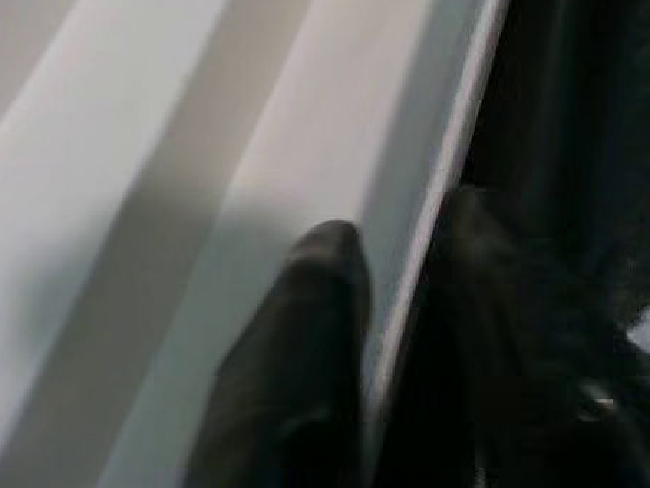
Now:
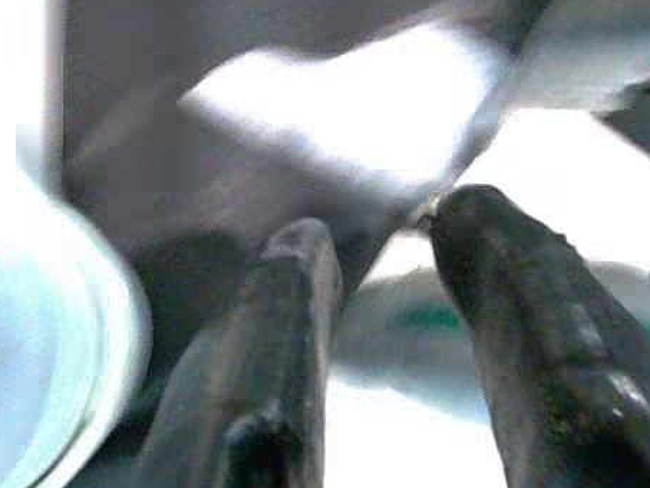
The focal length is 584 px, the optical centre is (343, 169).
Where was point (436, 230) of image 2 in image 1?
on the gripper
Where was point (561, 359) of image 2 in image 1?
on the gripper
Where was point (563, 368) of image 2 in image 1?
on the gripper
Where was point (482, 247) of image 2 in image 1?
on the gripper
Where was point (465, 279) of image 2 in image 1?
on the gripper
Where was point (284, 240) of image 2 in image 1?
moved
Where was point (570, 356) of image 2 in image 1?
on the gripper
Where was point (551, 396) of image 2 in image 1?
on the gripper
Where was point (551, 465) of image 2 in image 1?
on the gripper
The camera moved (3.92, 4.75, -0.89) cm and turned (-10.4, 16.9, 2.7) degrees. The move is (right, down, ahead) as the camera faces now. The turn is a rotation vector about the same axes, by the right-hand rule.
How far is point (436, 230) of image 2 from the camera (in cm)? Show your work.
In image 1: it moves with the camera, so can't triangulate
Depth by eye ≈ 10.1 cm
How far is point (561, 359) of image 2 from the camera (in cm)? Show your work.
In image 1: it moves with the camera, so can't triangulate
Depth by eye ≈ 6.2 cm
